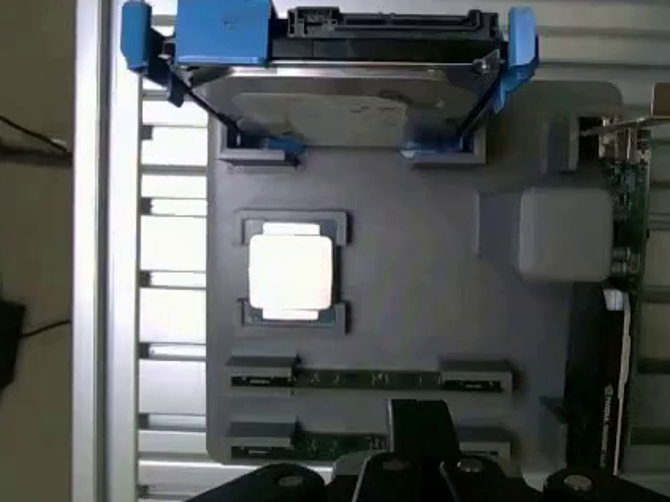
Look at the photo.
Which is at a greater distance from the camera, the ram @ (325, 445) or the spot at pixel (420, 129)? Reply in plain English.
Farther: the ram @ (325, 445)
Who's closer to the camera, the spot at pixel (601, 292) or the spot at pixel (553, 27)? Reply in plain English.
I'd say the spot at pixel (601, 292).
Estimate depth: the spot at pixel (254, 319). No need to be exact. Reply in plain English.
32 cm, roughly.
